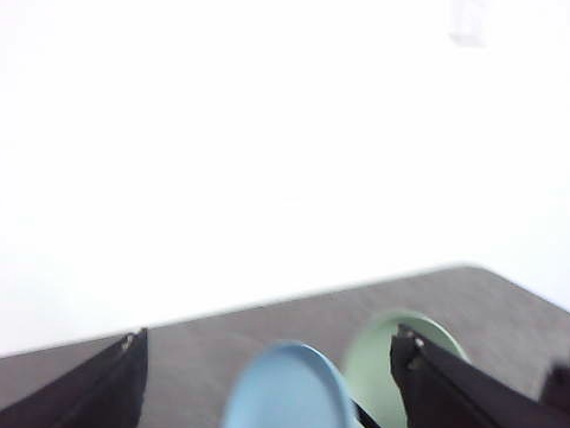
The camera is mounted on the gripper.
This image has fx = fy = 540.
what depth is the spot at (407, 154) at The depth is 104.3 centimeters.
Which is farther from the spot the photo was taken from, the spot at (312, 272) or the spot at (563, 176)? the spot at (563, 176)
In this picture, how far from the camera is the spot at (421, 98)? Maybe 101.6 centimeters.
